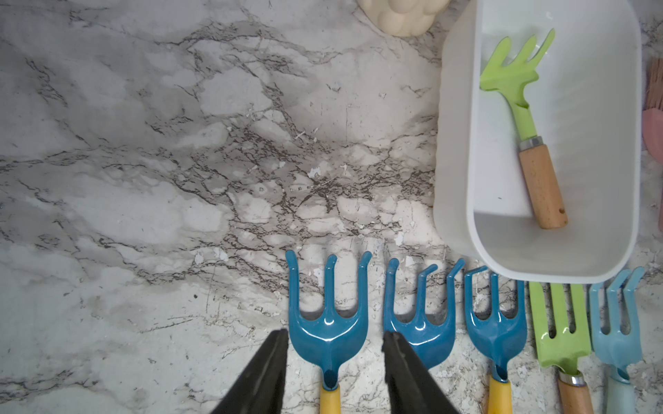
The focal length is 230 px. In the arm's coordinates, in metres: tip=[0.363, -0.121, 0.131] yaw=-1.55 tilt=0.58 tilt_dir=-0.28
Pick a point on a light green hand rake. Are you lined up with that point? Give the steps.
Light green hand rake: pixel (516, 85)
Going straight down, the gripper lands at: (309, 281)
Error right in the picture ≈ 0.210 m
Error up in the picture ≈ 0.184 m
Picture right, in the arm's axes = (cos(yaw), sin(yaw)) = (cos(-1.55), sin(-1.55)) = (0.021, -1.000)
Picture up, in the arm's axes = (-sin(yaw), cos(yaw)) = (1.000, 0.021)
Move = error right × picture right + error up × picture up = 0.210 × (0.021, -1.000) + 0.184 × (1.000, 0.021) = (0.188, -0.206) m
New position = tip + move = (0.363, -0.121) + (0.188, -0.206) = (0.551, -0.327) m
Distance to move = √(0.188² + (-0.206)²) = 0.279 m
Lined up (within 0.02 m)? 0.279 ≥ 0.02, so no
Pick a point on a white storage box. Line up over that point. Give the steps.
White storage box: pixel (591, 144)
Going straight down, the gripper lands at: (309, 281)
Error right in the picture ≈ 0.265 m
Error up in the picture ≈ 0.121 m
Picture right, in the arm's axes = (cos(yaw), sin(yaw)) = (cos(-1.55), sin(-1.55)) = (0.021, -1.000)
Picture up, in the arm's axes = (-sin(yaw), cos(yaw)) = (1.000, 0.021)
Move = error right × picture right + error up × picture up = 0.265 × (0.021, -1.000) + 0.121 × (1.000, 0.021) = (0.127, -0.262) m
New position = tip + move = (0.363, -0.121) + (0.127, -0.262) = (0.490, -0.383) m
Distance to move = √(0.127² + (-0.262)²) = 0.291 m
Lined up to begin with (within 0.02 m)? 0.291 ≥ 0.02, so no
